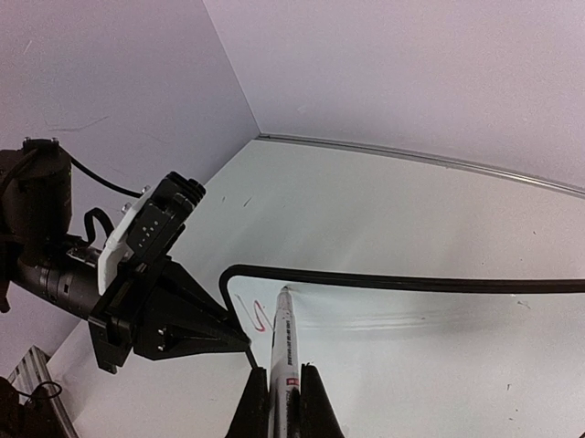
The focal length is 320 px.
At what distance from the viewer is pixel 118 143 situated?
547 mm

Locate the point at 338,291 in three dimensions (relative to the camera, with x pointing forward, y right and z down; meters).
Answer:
(0.162, 0.028, 0.038)

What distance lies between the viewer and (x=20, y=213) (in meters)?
0.16

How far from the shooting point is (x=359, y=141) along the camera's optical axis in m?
0.64

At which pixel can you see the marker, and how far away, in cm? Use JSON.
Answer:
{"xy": [279, 342], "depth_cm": 10.6}

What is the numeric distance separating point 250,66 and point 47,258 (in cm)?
61.4

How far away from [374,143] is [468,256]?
0.33 metres

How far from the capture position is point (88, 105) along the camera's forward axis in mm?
477

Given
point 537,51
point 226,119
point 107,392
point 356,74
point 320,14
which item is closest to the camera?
point 537,51

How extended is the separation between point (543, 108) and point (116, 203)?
0.77 metres

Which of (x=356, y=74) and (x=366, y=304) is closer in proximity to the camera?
(x=366, y=304)

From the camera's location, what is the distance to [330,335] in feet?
0.61

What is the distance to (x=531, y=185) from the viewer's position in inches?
15.59

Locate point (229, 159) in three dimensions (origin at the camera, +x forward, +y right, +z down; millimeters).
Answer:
(782, -143, -154)

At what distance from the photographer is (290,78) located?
2.035 ft

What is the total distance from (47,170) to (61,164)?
0.01m

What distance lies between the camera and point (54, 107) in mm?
427
